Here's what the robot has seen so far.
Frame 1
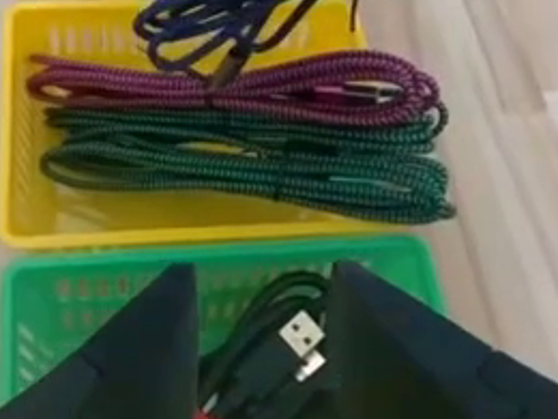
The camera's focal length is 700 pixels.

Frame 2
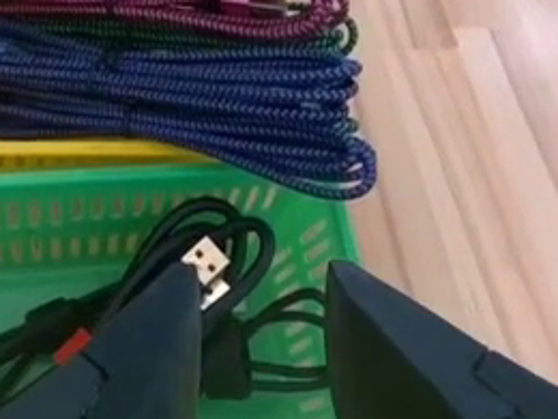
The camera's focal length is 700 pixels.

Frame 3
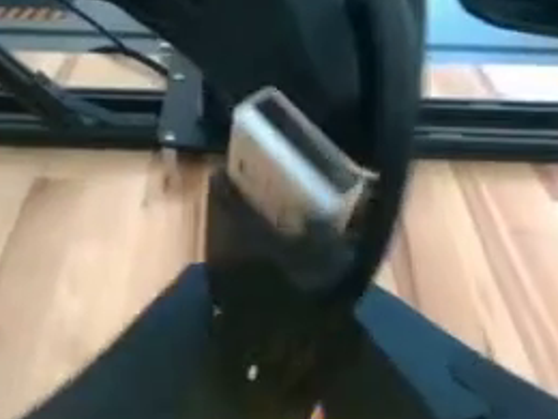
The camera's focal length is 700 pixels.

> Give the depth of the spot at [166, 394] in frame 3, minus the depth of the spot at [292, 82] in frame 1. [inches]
-8 inches
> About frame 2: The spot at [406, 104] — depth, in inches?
approx. 14 inches
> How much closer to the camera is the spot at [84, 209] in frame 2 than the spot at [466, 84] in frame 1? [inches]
6 inches
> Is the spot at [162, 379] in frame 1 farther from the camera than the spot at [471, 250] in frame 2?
no
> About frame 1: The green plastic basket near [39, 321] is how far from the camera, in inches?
approx. 10 inches
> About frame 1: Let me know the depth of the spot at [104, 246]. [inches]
approx. 9 inches
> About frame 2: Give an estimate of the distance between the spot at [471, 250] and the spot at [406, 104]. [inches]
approx. 3 inches
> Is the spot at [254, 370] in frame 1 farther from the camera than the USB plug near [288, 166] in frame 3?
yes
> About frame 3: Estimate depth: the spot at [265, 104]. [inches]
approx. 3 inches
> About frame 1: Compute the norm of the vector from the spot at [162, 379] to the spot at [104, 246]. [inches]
approx. 7 inches
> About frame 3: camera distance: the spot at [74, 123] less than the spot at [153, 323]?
no
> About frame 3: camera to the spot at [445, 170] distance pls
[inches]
approx. 24 inches
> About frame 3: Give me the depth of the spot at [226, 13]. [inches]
approx. 4 inches
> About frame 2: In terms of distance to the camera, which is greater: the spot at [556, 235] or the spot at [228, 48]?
the spot at [556, 235]
